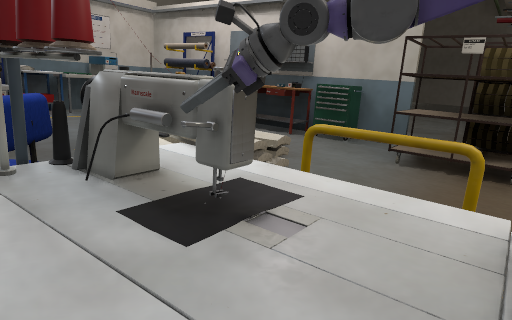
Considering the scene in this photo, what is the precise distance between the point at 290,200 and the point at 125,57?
9427 millimetres

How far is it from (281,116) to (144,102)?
22.343 feet

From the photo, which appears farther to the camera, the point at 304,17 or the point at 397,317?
the point at 304,17

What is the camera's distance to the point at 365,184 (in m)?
3.613

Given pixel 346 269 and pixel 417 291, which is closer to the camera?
pixel 417 291

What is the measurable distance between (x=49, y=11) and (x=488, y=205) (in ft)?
11.973

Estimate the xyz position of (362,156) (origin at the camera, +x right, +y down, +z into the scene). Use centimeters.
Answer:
(152.9, -5.0, 500.9)

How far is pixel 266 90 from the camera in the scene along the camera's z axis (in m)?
7.257

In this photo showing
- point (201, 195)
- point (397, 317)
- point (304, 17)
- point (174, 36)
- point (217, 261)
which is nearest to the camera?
point (397, 317)

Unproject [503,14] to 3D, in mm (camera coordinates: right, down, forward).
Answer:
(15145, -8904, 21348)

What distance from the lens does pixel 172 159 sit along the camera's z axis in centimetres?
108.7

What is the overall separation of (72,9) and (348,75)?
6.400 m

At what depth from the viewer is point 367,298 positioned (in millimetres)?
443

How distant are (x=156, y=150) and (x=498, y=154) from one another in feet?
16.991

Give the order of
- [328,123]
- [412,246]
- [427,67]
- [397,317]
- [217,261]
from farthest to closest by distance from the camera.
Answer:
[427,67] → [328,123] → [412,246] → [217,261] → [397,317]

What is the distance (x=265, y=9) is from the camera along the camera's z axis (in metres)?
7.338

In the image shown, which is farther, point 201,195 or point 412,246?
point 201,195

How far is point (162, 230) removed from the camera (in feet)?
1.948

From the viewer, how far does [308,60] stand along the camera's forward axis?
688.7 centimetres

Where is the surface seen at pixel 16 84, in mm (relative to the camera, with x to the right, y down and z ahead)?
(-616, -194, 898)

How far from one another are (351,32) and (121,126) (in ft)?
1.929

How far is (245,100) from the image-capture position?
0.663m

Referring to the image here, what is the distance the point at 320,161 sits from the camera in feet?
14.847
